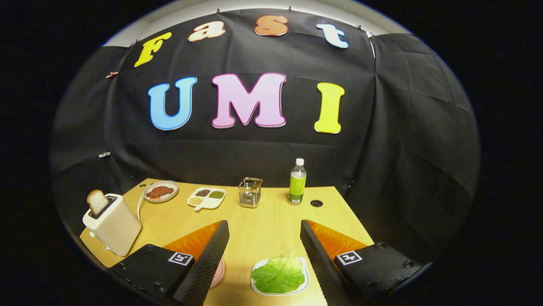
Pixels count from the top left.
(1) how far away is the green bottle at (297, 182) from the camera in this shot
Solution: 21.7 in.
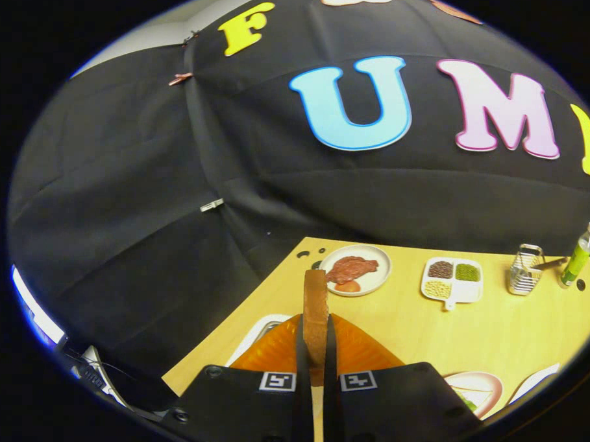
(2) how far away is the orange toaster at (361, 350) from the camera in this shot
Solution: 3.4 in.
